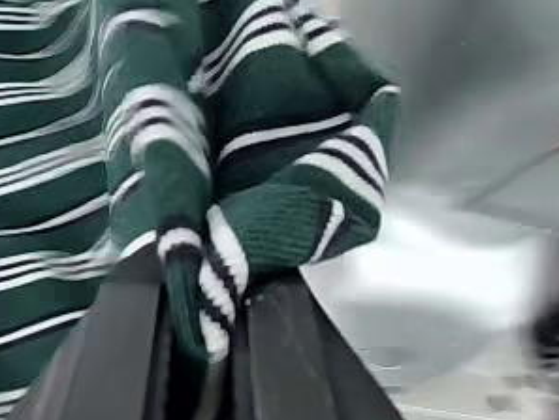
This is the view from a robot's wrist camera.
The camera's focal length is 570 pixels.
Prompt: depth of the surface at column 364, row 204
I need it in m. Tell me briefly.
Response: 0.081 m from the camera.

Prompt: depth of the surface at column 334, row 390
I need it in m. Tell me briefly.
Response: 0.063 m from the camera.

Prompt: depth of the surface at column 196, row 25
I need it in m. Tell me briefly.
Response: 0.106 m from the camera.

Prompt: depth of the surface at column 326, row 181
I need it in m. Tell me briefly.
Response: 0.081 m from the camera.

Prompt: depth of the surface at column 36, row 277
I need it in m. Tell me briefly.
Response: 0.139 m from the camera.

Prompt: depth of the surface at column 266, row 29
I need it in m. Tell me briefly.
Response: 0.105 m from the camera.

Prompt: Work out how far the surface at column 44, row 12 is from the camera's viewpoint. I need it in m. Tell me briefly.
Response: Close to 0.214 m.

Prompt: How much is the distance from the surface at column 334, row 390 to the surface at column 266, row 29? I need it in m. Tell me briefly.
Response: Straight line: 0.068 m.

